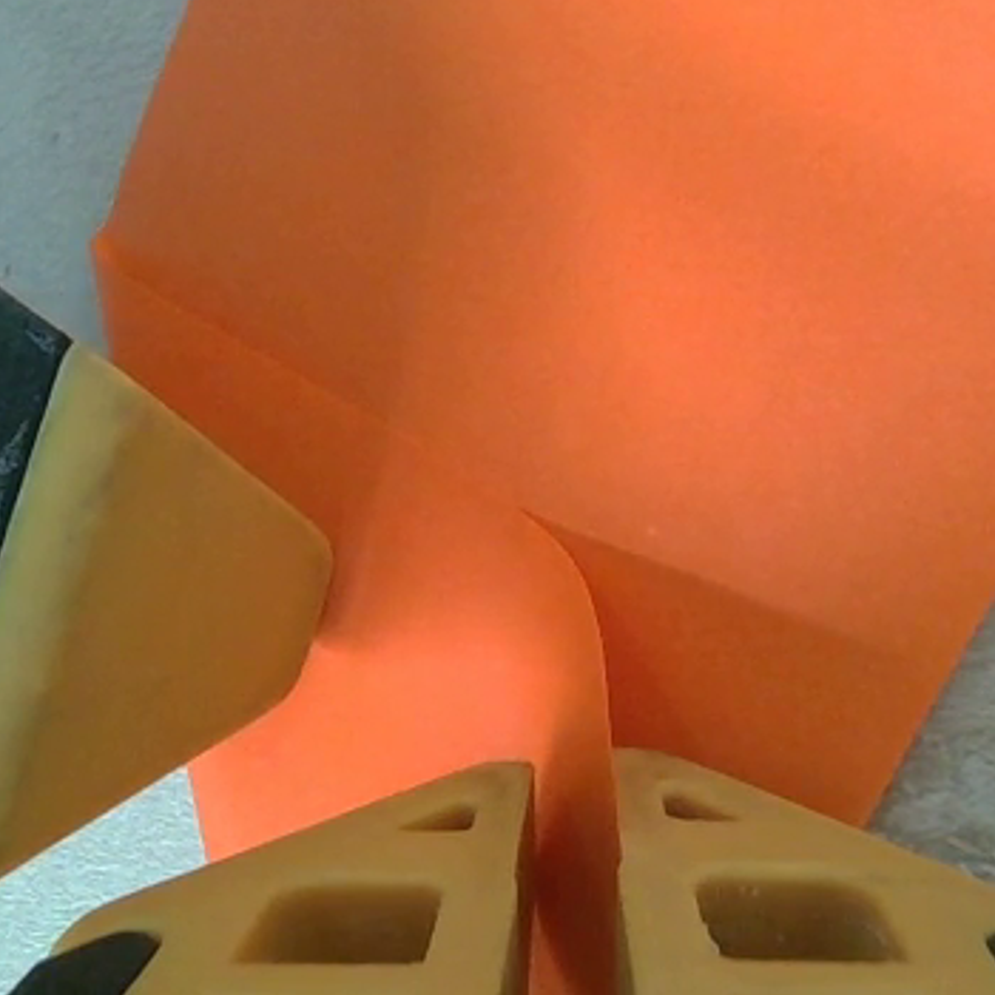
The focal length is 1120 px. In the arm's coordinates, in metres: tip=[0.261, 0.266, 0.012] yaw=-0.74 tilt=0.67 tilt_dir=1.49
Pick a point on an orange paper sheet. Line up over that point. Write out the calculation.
Orange paper sheet: pixel (723, 132)
Going straight down, the gripper lands at: (575, 806)
Error right in the image ≈ 0.013 m
Error up in the image ≈ 0.055 m
Image right, in the arm's axes = (cos(yaw), sin(yaw)) = (cos(-0.74), sin(-0.74)) = (0.738, -0.674)
Image up, in the arm's axes = (-sin(yaw), cos(yaw)) = (0.674, 0.738)
Move = error right × image right + error up × image up = 0.013 × (0.738, -0.674) + 0.055 × (0.674, 0.738) = (0.047, 0.032) m
Target = tip + move = (0.261, 0.266) + (0.047, 0.032) = (0.308, 0.298) m
Length of the move = √(0.047² + 0.032²) = 0.057 m
Lined up before moving (within 0.02 m)? 0.057 ≥ 0.02, so no
